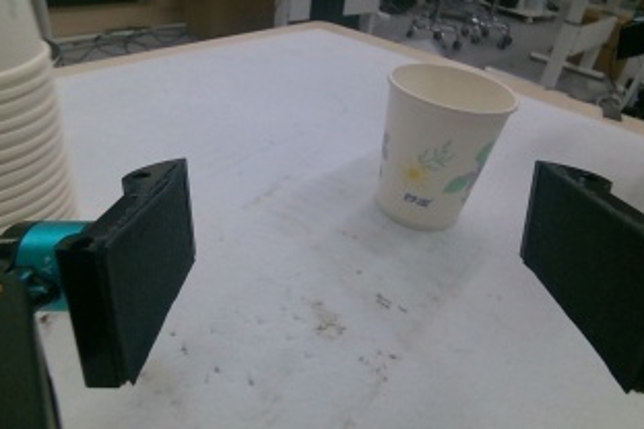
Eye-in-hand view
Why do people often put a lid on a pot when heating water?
A lid keeps heat in, so the water boils faster.
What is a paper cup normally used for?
It is normally used for holding a drink.
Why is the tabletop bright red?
The tabletop isn't red; it is white or pale grey with some dark marks.
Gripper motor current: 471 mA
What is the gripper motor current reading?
The gripper motor current is 471 mA.
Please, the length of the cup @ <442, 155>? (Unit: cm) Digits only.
9.6
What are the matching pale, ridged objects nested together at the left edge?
A stack of cups
